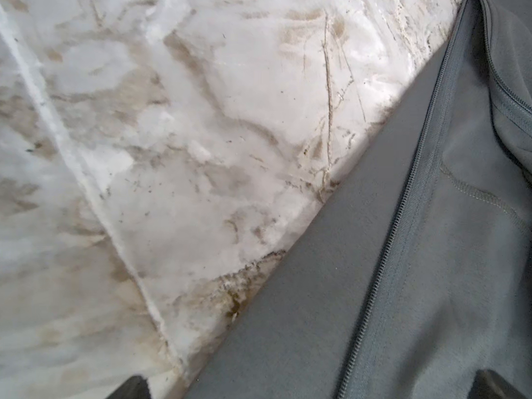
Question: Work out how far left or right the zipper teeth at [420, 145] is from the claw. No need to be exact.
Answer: Around 0.08 m to the right.

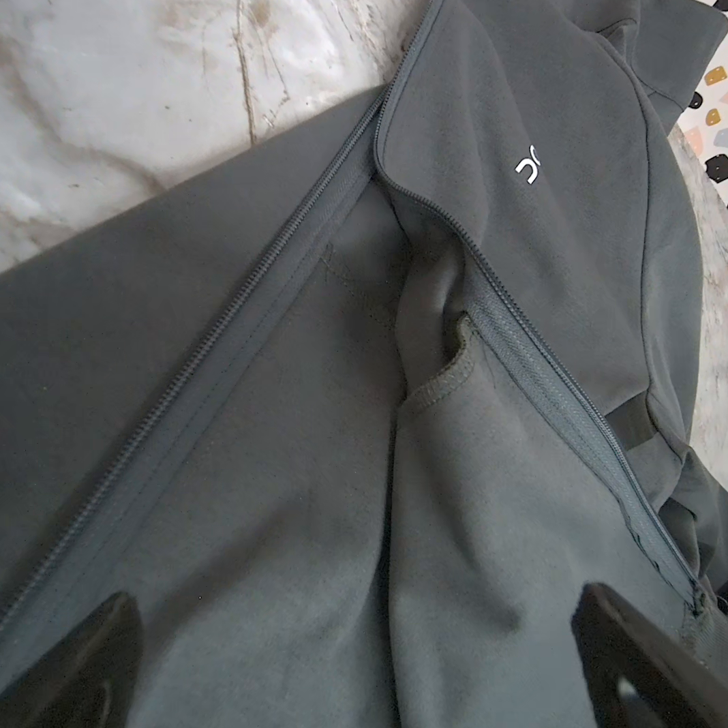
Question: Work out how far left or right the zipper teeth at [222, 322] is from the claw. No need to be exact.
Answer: Around 0.04 m to the left.

